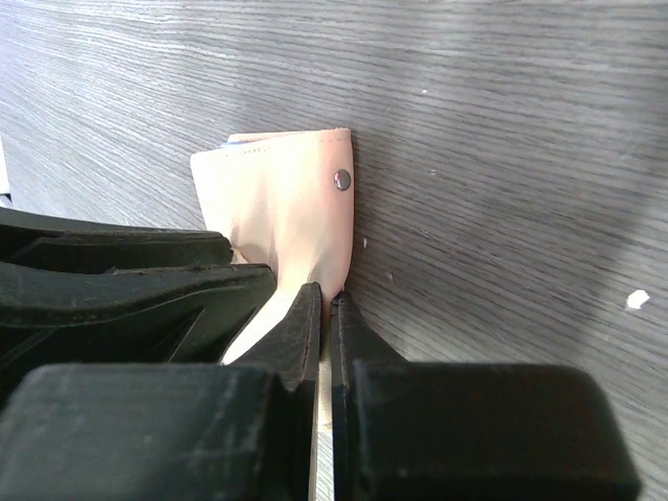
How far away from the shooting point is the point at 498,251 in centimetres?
11.5

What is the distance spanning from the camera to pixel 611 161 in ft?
0.305

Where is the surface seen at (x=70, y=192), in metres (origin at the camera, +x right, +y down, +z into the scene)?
(-0.223, -0.048, 0.341)

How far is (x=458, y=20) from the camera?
0.108 meters

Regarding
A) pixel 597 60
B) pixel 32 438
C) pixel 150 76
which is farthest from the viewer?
pixel 150 76

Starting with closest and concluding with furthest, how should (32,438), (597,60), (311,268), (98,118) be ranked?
(32,438)
(597,60)
(311,268)
(98,118)

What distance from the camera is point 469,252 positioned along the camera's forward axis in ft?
0.397

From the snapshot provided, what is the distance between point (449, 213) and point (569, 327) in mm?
44

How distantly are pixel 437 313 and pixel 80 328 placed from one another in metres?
0.099

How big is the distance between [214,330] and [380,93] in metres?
0.092

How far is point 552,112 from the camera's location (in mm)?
99

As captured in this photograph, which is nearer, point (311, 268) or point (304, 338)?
point (304, 338)

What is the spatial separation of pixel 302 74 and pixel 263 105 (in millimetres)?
24

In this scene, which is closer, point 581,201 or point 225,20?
point 581,201

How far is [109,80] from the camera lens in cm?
25.1

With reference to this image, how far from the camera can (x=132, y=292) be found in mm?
98

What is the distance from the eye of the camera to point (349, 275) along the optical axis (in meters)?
0.154

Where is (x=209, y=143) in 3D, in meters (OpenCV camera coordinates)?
(-0.060, -0.051, 0.195)

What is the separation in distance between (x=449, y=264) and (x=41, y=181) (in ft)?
1.365

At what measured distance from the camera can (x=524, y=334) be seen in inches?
4.53

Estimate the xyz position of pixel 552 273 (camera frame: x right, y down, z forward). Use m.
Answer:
(0.057, 0.006, 0.107)

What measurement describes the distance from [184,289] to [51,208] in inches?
14.20

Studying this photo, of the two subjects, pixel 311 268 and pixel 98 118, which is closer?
pixel 311 268
